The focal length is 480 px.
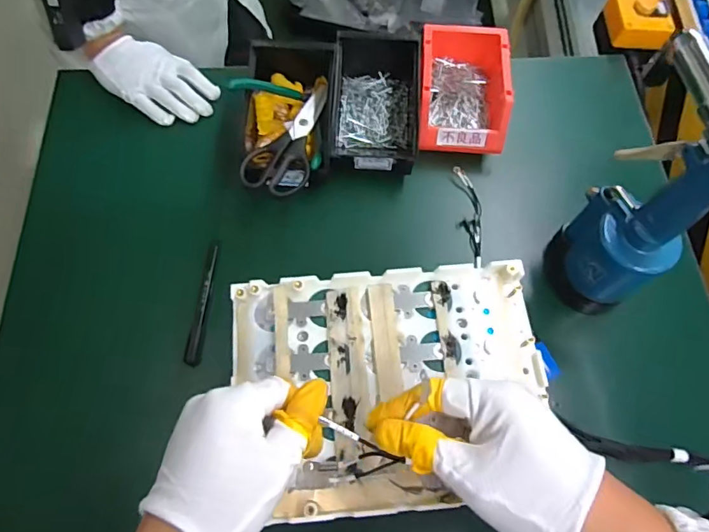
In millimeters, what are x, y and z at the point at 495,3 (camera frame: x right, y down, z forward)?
(546, -1012, 1877)

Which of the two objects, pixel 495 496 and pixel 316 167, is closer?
pixel 495 496

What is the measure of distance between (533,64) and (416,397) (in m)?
0.722

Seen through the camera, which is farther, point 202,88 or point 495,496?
point 202,88

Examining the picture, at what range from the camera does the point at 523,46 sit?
1.383 meters

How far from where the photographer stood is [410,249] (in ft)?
1.988

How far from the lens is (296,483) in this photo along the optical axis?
1.096ft

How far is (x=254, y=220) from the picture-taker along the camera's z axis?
58.1 centimetres

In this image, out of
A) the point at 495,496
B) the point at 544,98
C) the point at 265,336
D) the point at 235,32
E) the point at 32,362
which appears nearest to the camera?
the point at 495,496

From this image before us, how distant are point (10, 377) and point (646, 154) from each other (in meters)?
0.672

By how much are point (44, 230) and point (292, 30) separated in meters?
1.304

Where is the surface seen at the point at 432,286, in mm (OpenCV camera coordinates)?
(63, 17, 392)

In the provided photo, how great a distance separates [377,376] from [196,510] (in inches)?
6.21

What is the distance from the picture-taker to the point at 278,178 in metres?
0.545

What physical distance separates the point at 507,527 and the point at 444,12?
166.1 cm

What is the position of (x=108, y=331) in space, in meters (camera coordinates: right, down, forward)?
(-0.323, 0.086, 0.625)

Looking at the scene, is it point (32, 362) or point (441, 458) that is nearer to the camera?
point (441, 458)

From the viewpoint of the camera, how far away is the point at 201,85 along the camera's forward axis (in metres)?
0.649

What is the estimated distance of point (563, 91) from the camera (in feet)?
2.649

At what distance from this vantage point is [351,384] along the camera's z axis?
36.0 centimetres

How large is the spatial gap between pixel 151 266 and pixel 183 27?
1.448ft

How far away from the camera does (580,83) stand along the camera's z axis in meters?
0.783

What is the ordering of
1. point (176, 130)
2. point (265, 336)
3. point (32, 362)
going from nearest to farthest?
point (265, 336) < point (32, 362) < point (176, 130)
